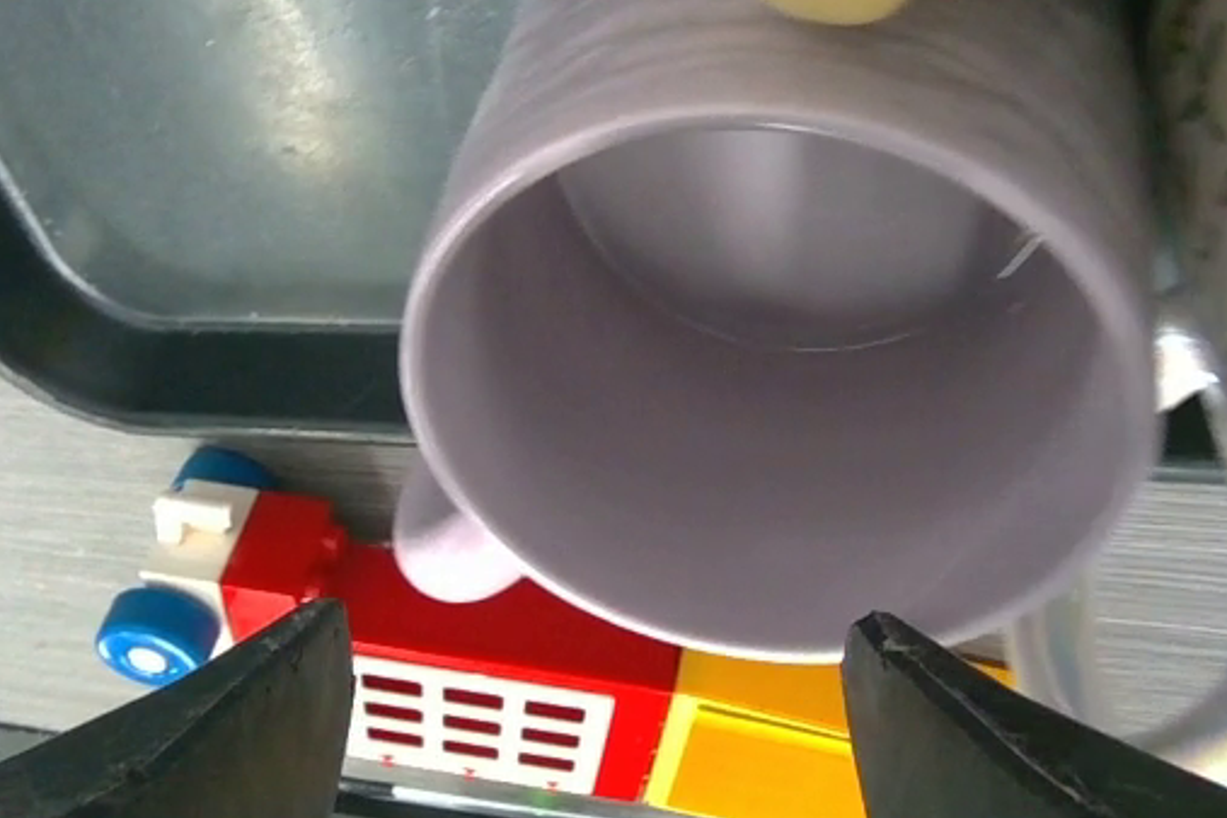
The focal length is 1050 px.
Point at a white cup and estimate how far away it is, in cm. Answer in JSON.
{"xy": [775, 327], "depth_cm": 21.9}
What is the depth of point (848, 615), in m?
0.159
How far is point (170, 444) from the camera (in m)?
0.293
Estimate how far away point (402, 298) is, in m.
0.235
